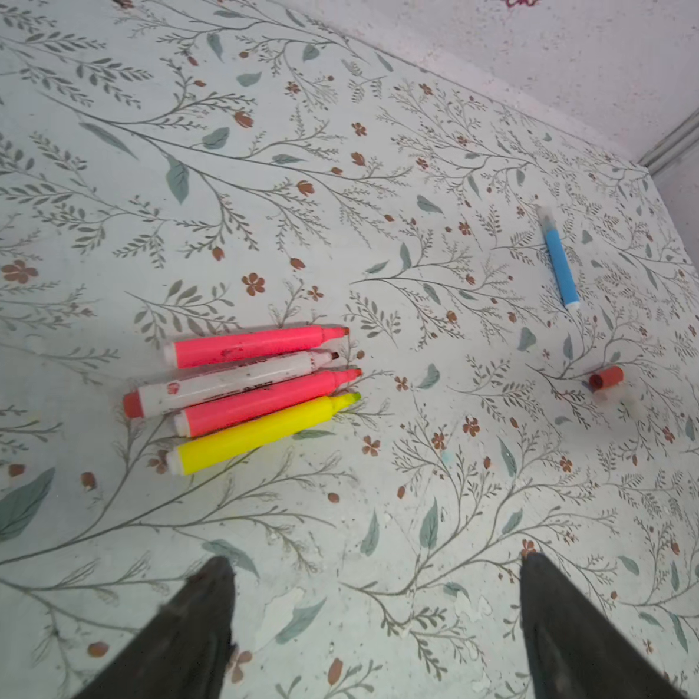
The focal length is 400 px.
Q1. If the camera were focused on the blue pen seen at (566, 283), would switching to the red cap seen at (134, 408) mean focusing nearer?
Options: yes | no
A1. yes

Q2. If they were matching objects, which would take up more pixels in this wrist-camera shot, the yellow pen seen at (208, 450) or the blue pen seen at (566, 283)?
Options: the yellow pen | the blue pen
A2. the yellow pen

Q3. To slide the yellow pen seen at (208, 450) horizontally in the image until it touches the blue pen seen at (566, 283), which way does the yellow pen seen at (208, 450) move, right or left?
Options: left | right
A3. right

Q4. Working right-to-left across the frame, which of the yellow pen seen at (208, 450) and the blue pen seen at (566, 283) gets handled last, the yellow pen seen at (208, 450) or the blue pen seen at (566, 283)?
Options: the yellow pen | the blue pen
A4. the yellow pen

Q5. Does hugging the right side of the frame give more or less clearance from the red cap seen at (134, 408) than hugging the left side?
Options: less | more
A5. more

